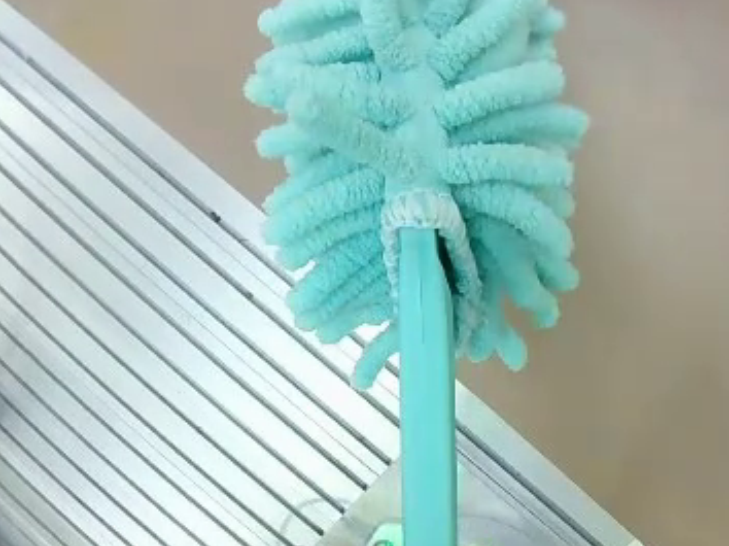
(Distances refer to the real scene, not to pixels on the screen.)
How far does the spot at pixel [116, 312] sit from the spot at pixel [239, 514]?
Somewhere around 19.5 centimeters.
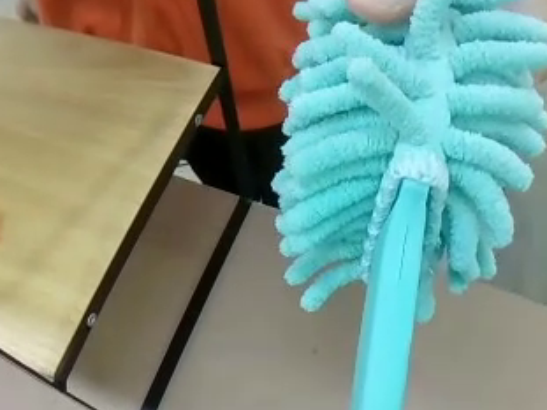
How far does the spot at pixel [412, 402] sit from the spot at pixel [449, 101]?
Somewhere around 32.6 centimeters.
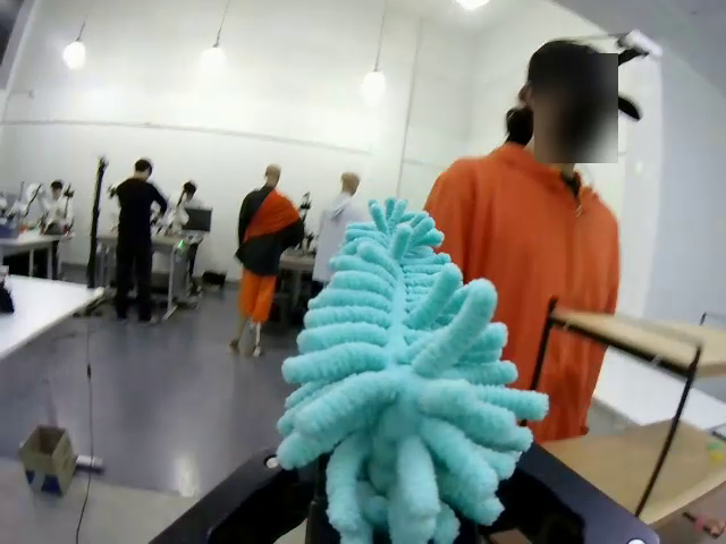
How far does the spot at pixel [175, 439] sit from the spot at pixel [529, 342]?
Somewhere around 204.5 centimeters.
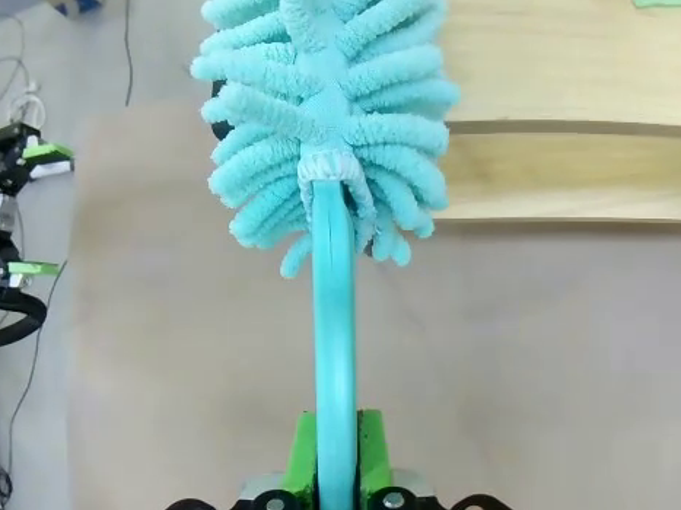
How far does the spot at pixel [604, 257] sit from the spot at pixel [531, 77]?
Somewhere around 36.7 centimeters.
